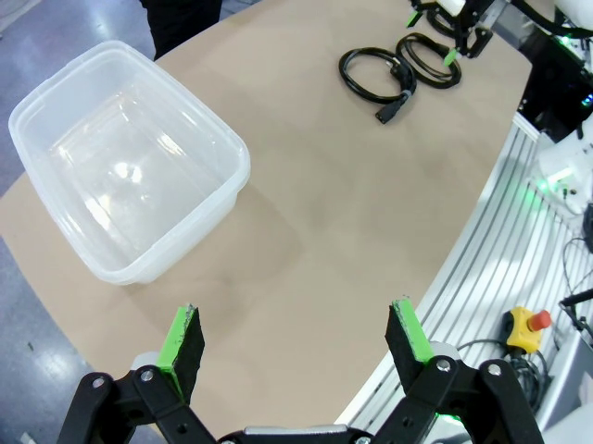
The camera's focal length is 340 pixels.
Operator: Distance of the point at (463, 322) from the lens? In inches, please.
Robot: approx. 23.2 inches
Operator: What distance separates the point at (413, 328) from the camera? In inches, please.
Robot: approx. 4.5 inches
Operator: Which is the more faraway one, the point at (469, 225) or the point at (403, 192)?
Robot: the point at (469, 225)
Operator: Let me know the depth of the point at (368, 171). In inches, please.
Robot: approx. 19.7 inches
